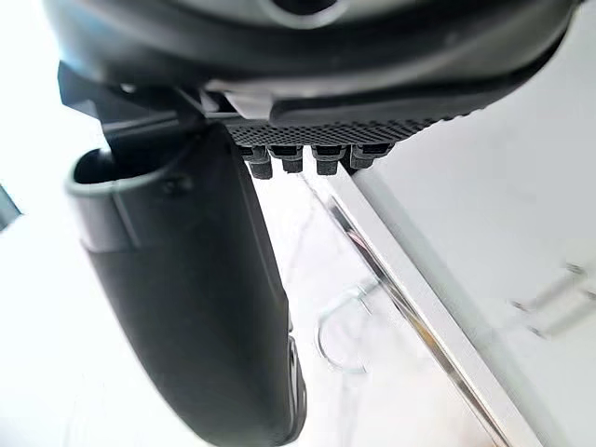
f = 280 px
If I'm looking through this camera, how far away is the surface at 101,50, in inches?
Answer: 1.8 inches
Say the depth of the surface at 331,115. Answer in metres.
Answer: 0.062 metres
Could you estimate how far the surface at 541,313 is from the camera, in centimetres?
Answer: 49.1 centimetres
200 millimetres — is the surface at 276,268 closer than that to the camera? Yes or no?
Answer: yes
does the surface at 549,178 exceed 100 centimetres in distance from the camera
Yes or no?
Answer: no
